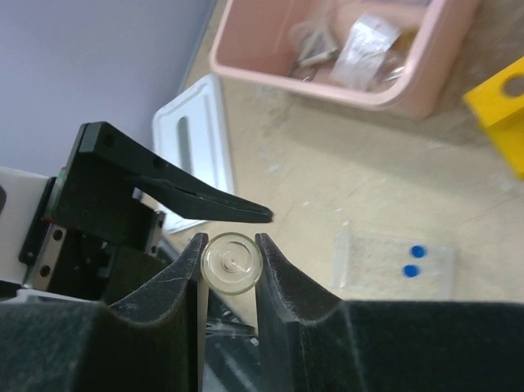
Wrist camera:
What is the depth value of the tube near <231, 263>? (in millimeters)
113 mm
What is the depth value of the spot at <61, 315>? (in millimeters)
32 mm
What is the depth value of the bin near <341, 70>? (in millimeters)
505 mm
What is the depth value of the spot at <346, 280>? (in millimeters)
489 mm
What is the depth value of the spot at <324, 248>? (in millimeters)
516 mm
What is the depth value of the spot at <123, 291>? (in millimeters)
213 mm
